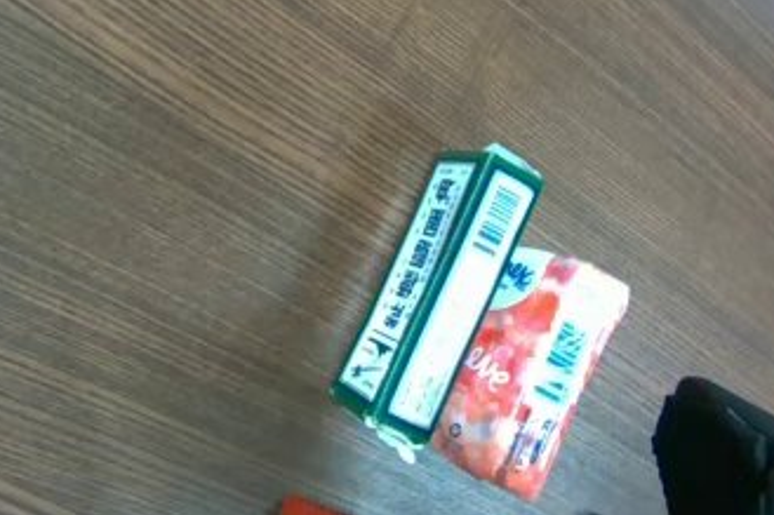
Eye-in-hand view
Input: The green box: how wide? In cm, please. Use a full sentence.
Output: The width of the green box is 3.4cm.
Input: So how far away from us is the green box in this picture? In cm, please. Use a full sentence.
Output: From the lens, the green box is about 24.4cm away.
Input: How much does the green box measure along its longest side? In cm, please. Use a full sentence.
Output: Measured end to end, the green box is approximately 9.6cm.
